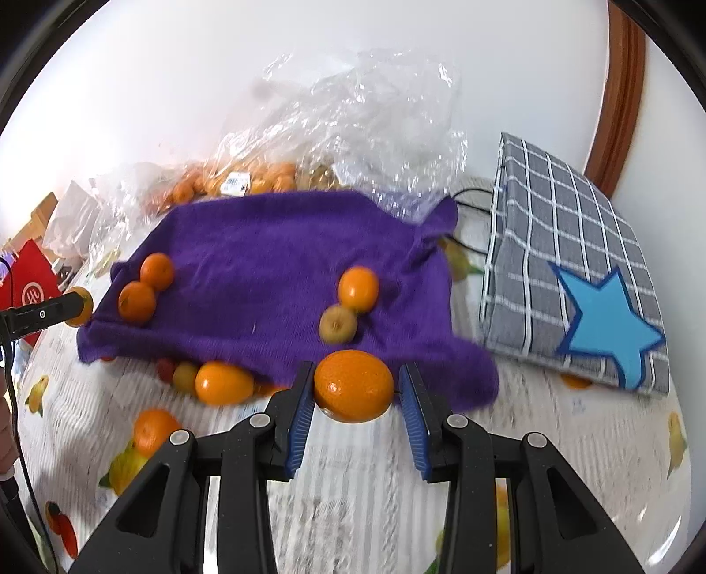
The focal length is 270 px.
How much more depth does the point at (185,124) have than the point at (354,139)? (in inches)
The point at (185,124) sits 2.4 inches further back.
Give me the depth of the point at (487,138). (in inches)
I'd estimate 14.5 inches.
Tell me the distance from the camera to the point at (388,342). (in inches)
7.4 inches or so.
